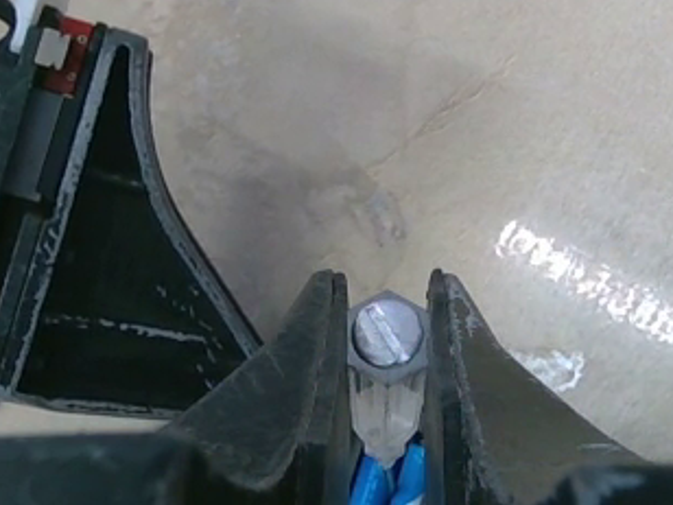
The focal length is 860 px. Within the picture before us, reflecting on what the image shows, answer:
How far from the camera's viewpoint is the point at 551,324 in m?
0.239

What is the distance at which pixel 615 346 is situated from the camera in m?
0.226

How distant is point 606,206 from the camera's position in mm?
239

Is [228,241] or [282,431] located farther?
[228,241]

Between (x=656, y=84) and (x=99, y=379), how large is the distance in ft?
0.582

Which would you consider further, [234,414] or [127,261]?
[127,261]

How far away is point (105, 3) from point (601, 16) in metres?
0.261

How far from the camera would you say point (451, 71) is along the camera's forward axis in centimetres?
28.6

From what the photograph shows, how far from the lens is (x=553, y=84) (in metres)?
0.261

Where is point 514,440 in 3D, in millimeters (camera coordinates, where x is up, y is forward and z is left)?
(-17, 80, -17)

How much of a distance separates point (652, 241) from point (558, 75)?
0.064 m

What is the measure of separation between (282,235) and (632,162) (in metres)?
0.126

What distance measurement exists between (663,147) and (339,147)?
0.378ft

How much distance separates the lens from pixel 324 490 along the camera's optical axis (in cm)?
8.1

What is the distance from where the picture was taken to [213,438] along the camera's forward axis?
0.270 feet

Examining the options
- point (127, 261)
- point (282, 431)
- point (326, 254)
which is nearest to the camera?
point (282, 431)

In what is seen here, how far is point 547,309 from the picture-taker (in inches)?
9.50

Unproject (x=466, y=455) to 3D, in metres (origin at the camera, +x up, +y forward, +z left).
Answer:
(-0.018, 0.078, -0.012)

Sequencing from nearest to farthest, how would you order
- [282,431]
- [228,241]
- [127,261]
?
[282,431] < [127,261] < [228,241]

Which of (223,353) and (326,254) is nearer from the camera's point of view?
(223,353)

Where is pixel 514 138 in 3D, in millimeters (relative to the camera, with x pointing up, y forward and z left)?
(35, 264, -56)

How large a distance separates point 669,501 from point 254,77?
324mm

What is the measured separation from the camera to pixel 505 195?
0.853 ft
